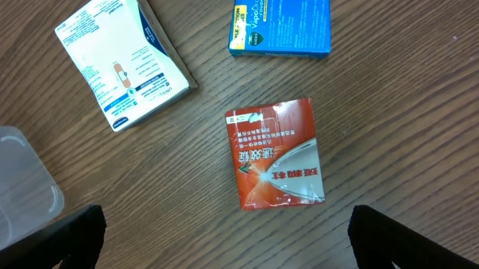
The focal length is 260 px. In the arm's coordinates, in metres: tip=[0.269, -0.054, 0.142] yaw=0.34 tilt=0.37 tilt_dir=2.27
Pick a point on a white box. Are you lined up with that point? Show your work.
White box: pixel (118, 47)
Where the gripper would land: (243, 155)
Gap right in the picture ≈ -0.108 m
Gap up in the picture ≈ 0.090 m
Picture right, in the arm's axes = (cos(yaw), sin(yaw)) = (cos(0.34), sin(0.34)) = (0.943, 0.333)
Picture up, in the arm's axes = (-sin(yaw), cos(yaw)) = (-0.333, 0.943)
Move = gap right · picture right + gap up · picture up = -0.108 · (0.943, 0.333) + 0.090 · (-0.333, 0.943) = (-0.132, 0.049) m
New position = tip + move = (0.269, -0.054) + (-0.132, 0.049) = (0.137, -0.005) m
Length of the move = √((-0.132)² + 0.049²) = 0.141 m
Lined up (within 0.02 m)? 0.141 ≥ 0.02, so no
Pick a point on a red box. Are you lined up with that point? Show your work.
Red box: pixel (270, 129)
Where the gripper would land: (243, 155)
Gap right in the picture ≈ 0.022 m
Gap up in the picture ≈ 0.022 m
Picture right, in the arm's axes = (cos(yaw), sin(yaw)) = (cos(0.34), sin(0.34)) = (0.943, 0.333)
Picture up, in the arm's axes = (-sin(yaw), cos(yaw)) = (-0.333, 0.943)
Move = gap right · picture right + gap up · picture up = 0.022 · (0.943, 0.333) + 0.022 · (-0.333, 0.943) = (0.013, 0.028) m
New position = tip + move = (0.269, -0.054) + (0.013, 0.028) = (0.282, -0.026) m
Length of the move = √(0.013² + 0.028²) = 0.031 m
Lined up (within 0.02 m)? 0.031 ≥ 0.02, so no
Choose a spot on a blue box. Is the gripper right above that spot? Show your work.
Blue box: pixel (281, 25)
Where the gripper would land: (243, 155)
Gap right in the picture ≈ 0.028 m
Gap up in the picture ≈ 0.104 m
Picture right, in the arm's axes = (cos(yaw), sin(yaw)) = (cos(0.34), sin(0.34)) = (0.943, 0.333)
Picture up, in the arm's axes = (-sin(yaw), cos(yaw)) = (-0.333, 0.943)
Move = gap right · picture right + gap up · picture up = 0.028 · (0.943, 0.333) + 0.104 · (-0.333, 0.943) = (-0.008, 0.107) m
New position = tip + move = (0.269, -0.054) + (-0.008, 0.107) = (0.261, 0.053) m
Length of the move = √((-0.008)² + 0.107²) = 0.107 m
Lined up (within 0.02 m)? 0.107 ≥ 0.02, so no
